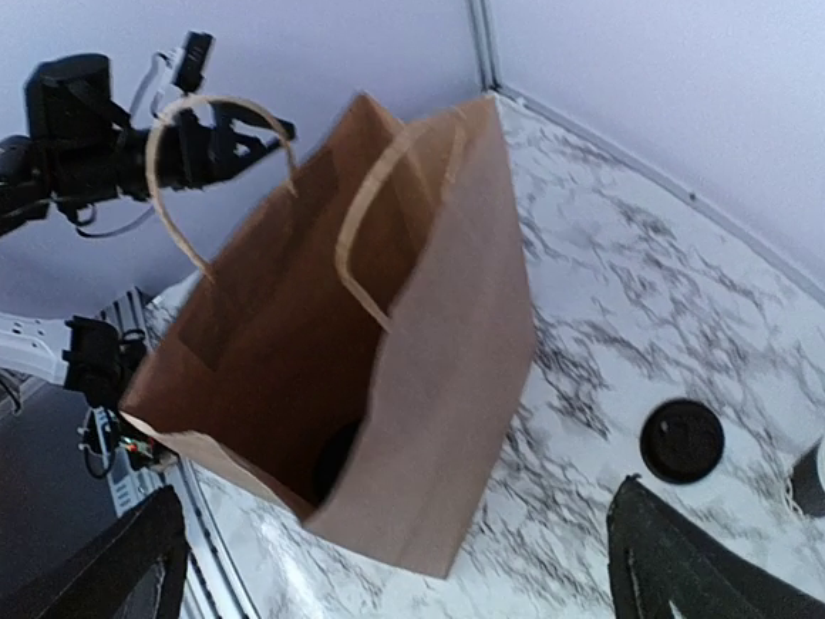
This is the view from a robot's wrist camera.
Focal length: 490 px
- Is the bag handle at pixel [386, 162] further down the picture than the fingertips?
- No
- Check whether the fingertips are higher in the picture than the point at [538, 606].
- Yes
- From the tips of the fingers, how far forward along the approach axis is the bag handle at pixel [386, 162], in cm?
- Around 25 cm
